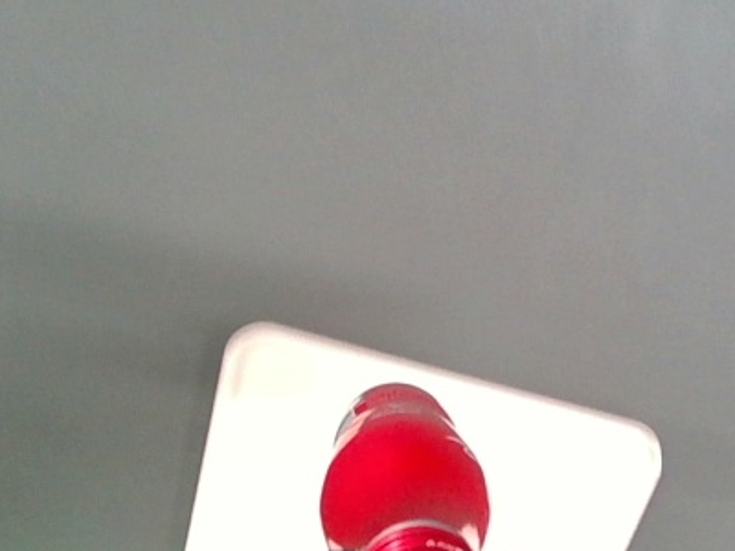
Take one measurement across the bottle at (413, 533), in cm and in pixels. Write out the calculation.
Physical span: about 4.5 cm
Opposite edges: (326, 533), (484, 533)
Span in pixels = 484 - 326 = 158 px
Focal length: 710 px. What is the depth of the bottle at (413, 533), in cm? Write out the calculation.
Distance = focal length * physical span / span in pixels = 710 * 4.5 / 158 = 20.2 cm
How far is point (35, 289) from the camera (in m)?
0.543
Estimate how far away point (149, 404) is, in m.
0.581
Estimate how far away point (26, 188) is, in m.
0.517
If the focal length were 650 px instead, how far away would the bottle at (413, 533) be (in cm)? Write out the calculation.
Distance = focal length * physical span / span in pixels = 650 * 4.5 / 158 = 18.5 cm
